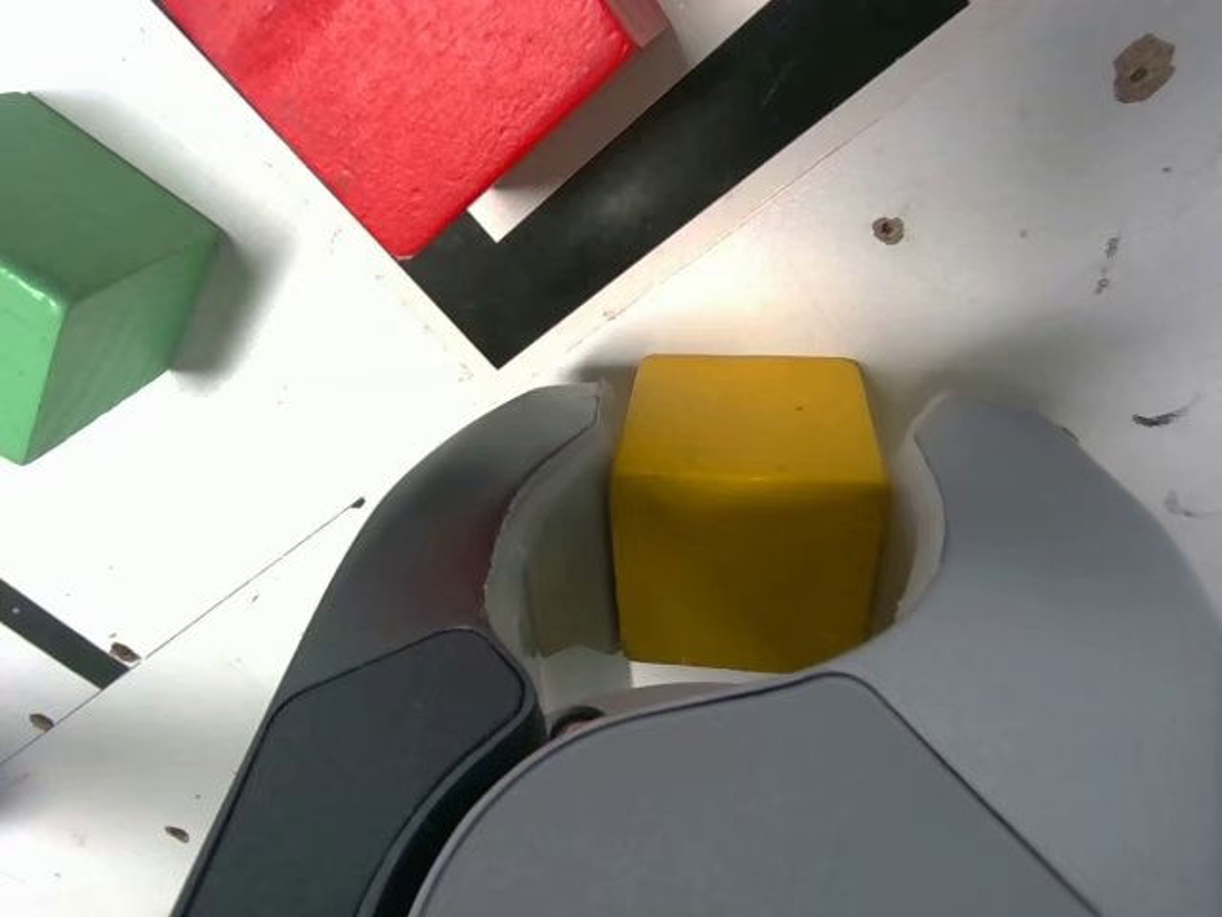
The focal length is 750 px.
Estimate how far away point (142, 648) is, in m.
0.221
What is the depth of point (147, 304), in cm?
13.4
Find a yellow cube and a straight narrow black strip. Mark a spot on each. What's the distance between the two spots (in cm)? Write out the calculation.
Yellow cube: at (749, 478), depth ≈ 10.5 cm
Straight narrow black strip: at (799, 56), depth ≈ 11.2 cm
Difference across the image ≈ 6.4 cm
Depth difference = 11.2 - 10.5 = 0.7 cm
Distance = √(difference across the image² + depth difference²) = √(6.4² + 0.7²) = 6.4 cm
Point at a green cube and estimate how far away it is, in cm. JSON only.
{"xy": [104, 253], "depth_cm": 12.1}
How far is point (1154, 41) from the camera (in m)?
0.104
